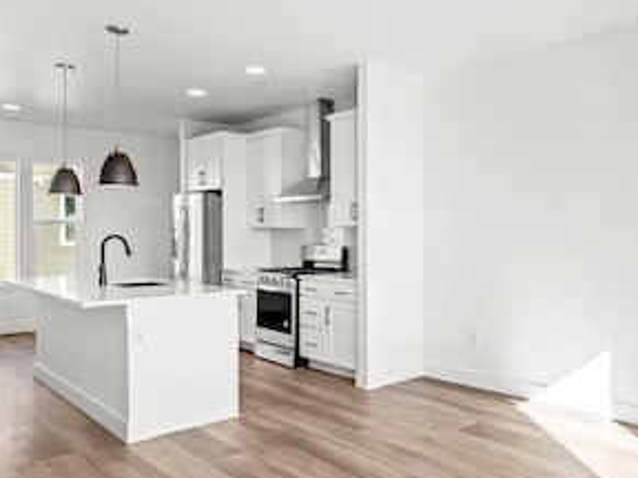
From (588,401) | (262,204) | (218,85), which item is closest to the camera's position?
(588,401)

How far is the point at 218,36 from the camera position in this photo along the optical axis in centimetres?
449

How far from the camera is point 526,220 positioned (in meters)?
4.36

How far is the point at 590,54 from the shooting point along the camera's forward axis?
12.8 ft

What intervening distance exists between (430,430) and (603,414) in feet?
4.00

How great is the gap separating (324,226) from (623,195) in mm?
3570

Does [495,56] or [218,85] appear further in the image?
[218,85]

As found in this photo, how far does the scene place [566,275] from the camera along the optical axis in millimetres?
4066

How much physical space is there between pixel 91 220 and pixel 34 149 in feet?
3.46

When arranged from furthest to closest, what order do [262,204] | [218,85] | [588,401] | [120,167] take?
[262,204]
[218,85]
[120,167]
[588,401]

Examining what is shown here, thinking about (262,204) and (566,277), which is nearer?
(566,277)

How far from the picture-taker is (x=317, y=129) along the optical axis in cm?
625

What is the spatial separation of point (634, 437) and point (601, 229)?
1375 millimetres

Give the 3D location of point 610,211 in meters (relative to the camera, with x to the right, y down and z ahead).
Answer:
(1.99, -0.19, 3.77)

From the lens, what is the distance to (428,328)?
527 centimetres

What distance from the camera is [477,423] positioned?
3876 millimetres

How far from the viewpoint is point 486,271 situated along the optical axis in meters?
4.69

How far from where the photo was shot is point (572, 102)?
4030mm

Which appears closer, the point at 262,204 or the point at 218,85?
the point at 218,85

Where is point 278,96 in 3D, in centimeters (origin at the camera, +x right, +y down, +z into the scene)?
(-36, -146, 633)

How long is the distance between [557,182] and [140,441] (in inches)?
128

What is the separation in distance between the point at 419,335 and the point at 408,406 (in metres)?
1.04

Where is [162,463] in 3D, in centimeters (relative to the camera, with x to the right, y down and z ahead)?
(-81, 123, 353)
